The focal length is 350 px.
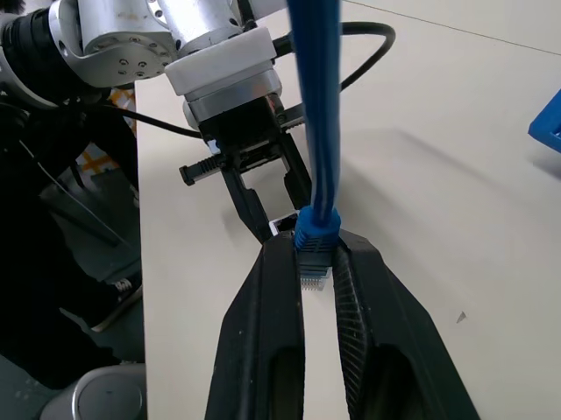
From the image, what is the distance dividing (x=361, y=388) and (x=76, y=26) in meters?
0.264

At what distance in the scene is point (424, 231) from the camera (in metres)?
0.219

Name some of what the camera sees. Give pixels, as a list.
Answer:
- blue cable (317, 130)

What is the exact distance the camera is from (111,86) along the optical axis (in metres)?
0.254

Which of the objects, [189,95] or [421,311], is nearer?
[421,311]

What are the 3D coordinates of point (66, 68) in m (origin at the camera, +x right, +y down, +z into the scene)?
(-0.144, -0.097, 0.232)

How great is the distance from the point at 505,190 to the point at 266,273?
0.699 feet

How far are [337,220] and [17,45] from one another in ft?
0.851

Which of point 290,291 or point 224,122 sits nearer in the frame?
point 290,291

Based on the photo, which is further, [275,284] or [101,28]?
[101,28]

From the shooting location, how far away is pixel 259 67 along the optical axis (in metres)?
0.165

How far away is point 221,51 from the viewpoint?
15.6cm

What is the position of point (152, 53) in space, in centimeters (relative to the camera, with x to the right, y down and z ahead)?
(-8.2, -10.4, 22.5)

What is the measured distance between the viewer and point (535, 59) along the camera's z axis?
30.3 centimetres

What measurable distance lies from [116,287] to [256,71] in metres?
1.143

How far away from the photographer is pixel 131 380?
0.357 m

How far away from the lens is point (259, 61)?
0.162m

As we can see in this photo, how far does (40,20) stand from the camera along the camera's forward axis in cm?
22.0
